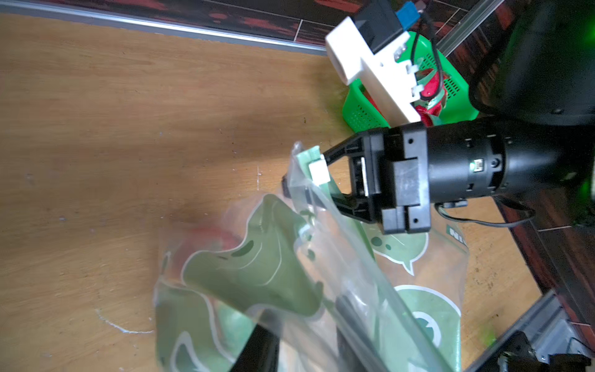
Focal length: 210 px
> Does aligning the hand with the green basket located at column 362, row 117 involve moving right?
yes
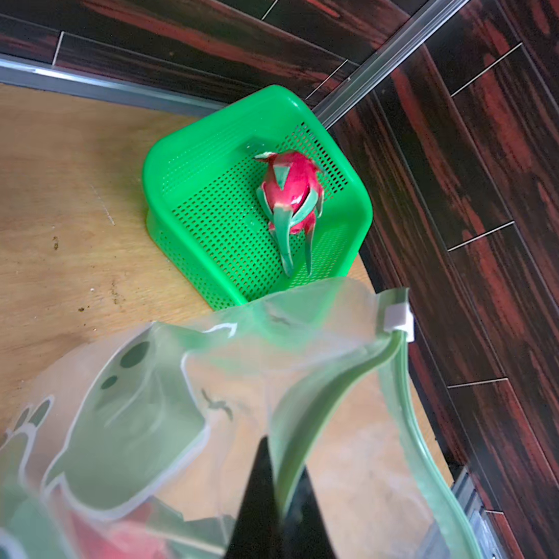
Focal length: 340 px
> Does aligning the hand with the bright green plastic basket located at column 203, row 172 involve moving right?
no
